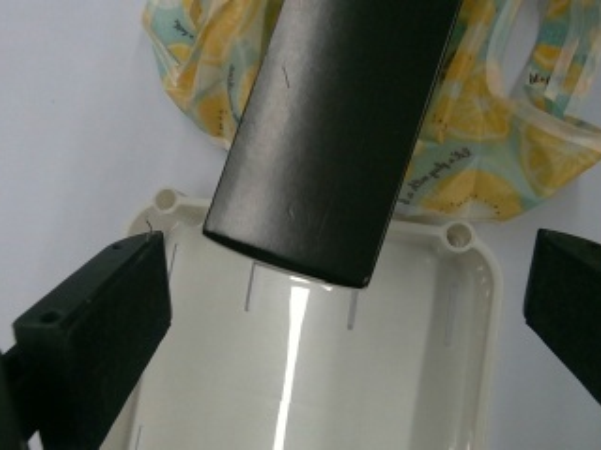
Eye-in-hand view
camera depth of the spot at 581,30:
9.3 in
camera depth of the spot at 295,246:
4.3 in
camera depth of the spot at 318,299:
9.6 in
